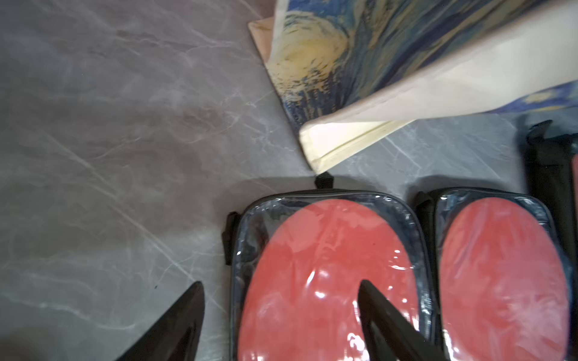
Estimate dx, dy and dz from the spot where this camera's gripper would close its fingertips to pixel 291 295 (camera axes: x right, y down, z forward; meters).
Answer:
(0.005, 0.036, 0.064)

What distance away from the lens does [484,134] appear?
25.5 centimetres

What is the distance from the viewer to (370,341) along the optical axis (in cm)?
8.4

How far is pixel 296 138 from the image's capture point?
196 mm

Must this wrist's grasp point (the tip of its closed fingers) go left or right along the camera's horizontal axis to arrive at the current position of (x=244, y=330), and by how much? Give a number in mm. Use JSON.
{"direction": "left", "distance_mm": 29}

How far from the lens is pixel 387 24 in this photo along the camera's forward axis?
13.2cm

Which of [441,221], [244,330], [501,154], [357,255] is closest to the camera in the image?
[244,330]

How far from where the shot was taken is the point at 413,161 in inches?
8.83

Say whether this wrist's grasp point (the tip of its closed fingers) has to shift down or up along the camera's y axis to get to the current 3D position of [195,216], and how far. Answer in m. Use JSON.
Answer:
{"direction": "up", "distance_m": 0.020}

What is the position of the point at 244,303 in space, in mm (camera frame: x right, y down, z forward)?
(-30, 88, 152)

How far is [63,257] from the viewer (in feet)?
0.468

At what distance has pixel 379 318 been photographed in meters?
0.081

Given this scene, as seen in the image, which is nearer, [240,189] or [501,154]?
[240,189]

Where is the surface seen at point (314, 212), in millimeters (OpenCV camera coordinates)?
(26, 28, 174)

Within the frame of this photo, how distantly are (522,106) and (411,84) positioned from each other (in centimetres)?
7.1

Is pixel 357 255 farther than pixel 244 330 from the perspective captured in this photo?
Yes

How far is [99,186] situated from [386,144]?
262mm

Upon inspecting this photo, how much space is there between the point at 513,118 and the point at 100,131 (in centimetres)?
46.8

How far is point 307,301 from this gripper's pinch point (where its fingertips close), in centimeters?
8.0

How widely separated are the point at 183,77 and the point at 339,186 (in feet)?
0.561

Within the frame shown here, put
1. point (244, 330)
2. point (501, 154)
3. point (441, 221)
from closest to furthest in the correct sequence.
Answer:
point (244, 330)
point (441, 221)
point (501, 154)

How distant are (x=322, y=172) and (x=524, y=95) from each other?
5.10 inches

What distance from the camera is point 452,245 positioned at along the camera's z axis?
19.9 centimetres

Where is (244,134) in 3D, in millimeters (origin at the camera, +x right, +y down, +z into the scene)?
(-36, -37, 184)

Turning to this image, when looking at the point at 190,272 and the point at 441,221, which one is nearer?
the point at 190,272

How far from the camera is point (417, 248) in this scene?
0.615 ft

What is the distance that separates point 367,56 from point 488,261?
22.3 cm
